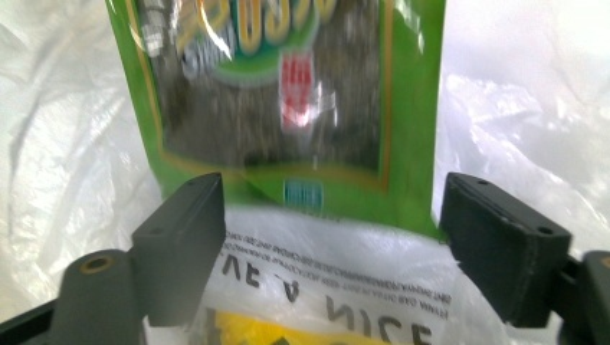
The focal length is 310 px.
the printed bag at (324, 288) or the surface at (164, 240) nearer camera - the surface at (164, 240)
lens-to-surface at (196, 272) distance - 8.0cm
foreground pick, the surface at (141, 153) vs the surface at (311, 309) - the surface at (311, 309)
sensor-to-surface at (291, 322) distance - 14.3cm
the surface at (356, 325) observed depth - 14.0cm
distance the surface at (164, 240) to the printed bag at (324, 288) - 9.9cm
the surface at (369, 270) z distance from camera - 14.9cm
